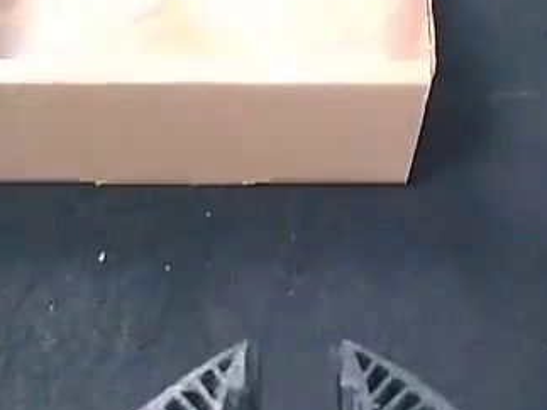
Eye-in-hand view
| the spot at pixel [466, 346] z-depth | 9.3 inches |
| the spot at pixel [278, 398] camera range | 9.1 inches |
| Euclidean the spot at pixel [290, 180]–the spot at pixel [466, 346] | 3.3 inches |
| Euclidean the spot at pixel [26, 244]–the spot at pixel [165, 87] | 3.0 inches |
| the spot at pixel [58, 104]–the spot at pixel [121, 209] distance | 1.7 inches |
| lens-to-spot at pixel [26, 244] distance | 10.4 inches |
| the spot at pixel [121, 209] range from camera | 10.4 inches |
